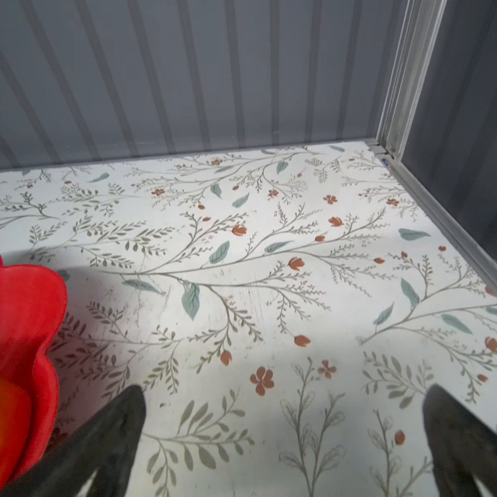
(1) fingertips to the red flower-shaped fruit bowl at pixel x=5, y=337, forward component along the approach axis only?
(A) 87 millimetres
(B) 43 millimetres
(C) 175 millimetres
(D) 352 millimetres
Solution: (A)
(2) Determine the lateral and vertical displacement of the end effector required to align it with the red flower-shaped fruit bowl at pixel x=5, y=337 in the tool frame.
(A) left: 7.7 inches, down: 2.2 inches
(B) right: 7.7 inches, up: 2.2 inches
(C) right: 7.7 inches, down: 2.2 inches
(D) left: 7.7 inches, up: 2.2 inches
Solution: (A)
